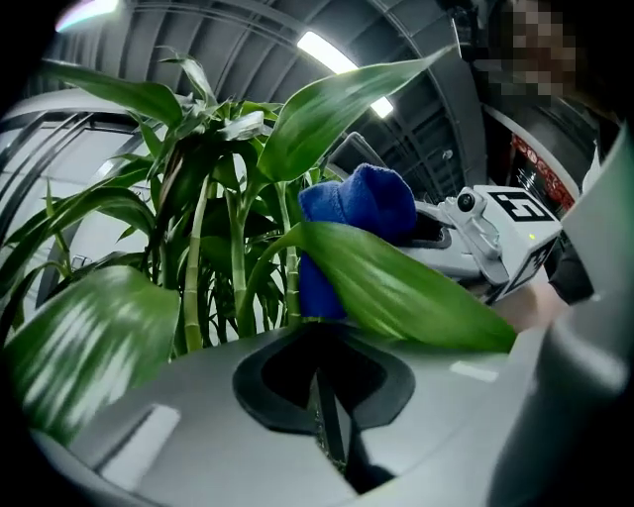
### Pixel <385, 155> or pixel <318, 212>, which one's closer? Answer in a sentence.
Of the two, pixel <318, 212> and pixel <385, 155>, the one nearest the camera is pixel <318, 212>.

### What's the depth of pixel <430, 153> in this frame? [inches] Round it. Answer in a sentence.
Pixel <430, 153> sits 74 inches from the camera.

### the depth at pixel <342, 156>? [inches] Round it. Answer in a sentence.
The range from the camera to pixel <342, 156> is 79 inches.

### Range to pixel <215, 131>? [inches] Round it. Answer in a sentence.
The z-distance from the camera to pixel <215, 131> is 4 inches.

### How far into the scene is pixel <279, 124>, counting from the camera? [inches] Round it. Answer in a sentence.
The distance from the camera to pixel <279, 124> is 4 inches.

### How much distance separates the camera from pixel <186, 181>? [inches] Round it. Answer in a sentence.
The estimated depth of pixel <186, 181> from the camera is 4 inches.

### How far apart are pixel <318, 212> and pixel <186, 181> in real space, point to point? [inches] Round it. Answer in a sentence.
Measured point to point, pixel <318, 212> and pixel <186, 181> are 5 inches apart.

